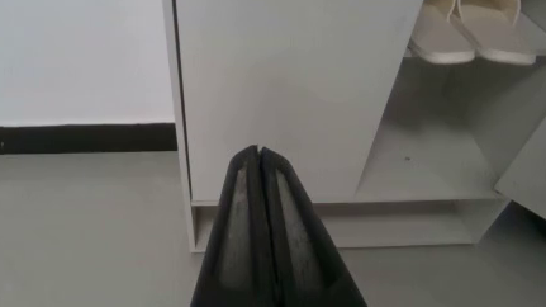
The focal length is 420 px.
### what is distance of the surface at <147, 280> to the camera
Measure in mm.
622 millimeters

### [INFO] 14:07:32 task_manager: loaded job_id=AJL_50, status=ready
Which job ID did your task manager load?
The loaded job ID is AJL_50.

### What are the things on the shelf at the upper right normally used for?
They are slippers, normally worn on the feet indoors.

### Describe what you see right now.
My dark gripper points toward a white cabinet on a grey floor, with one door shut, an open compartment beside it and a pair of pale slippers on a shelf at the upper right.

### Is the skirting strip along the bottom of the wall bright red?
No, it's black.

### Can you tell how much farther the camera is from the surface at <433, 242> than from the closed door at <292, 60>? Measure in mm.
299 millimeters

